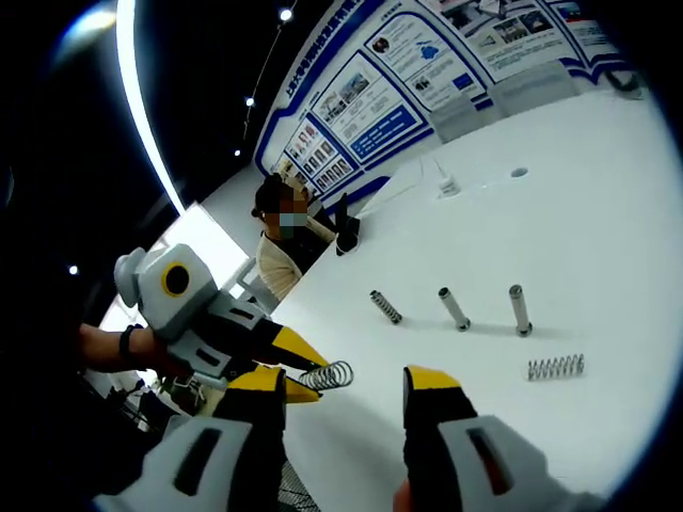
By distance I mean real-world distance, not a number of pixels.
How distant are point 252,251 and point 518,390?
15.517 feet

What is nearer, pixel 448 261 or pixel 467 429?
pixel 467 429

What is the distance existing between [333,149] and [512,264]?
3106 mm

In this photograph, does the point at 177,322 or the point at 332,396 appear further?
the point at 332,396

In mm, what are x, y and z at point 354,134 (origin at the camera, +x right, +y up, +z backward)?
(114, 1599, -2451)

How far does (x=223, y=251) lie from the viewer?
13.144 feet

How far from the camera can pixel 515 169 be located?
0.33 m

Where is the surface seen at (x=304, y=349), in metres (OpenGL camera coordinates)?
(-0.029, -0.060, -0.149)

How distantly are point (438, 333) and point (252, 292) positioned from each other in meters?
1.19

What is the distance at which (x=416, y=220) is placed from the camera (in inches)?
19.52

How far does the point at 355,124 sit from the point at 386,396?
2.77m

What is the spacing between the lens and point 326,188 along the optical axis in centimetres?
364.4

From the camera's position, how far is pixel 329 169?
3.22 m

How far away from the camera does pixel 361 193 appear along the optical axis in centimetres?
325.5

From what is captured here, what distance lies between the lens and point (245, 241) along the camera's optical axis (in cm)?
427.5

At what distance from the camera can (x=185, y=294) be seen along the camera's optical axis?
146 mm

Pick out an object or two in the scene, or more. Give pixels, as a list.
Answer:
- loose spring (554, 367)

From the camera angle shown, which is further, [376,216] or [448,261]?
[376,216]
